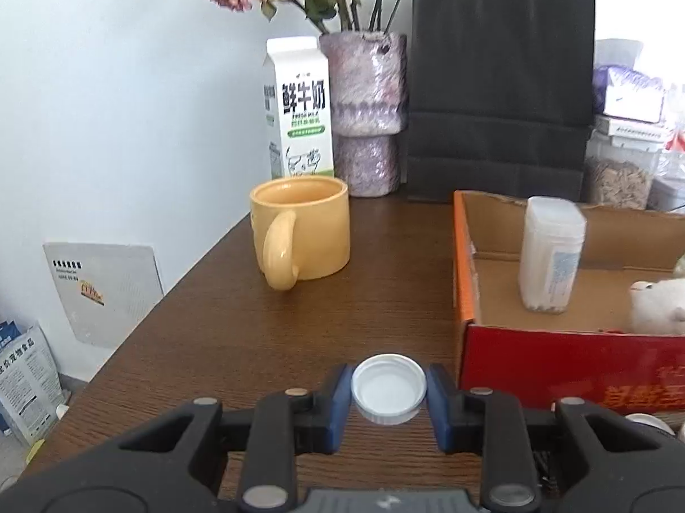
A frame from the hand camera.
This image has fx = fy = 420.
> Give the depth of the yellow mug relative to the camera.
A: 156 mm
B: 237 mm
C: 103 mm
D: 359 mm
D: 359 mm
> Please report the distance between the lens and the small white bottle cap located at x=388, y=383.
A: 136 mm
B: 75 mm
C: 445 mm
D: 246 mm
A: 136 mm
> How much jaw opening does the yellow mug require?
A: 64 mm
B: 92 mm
B: 92 mm
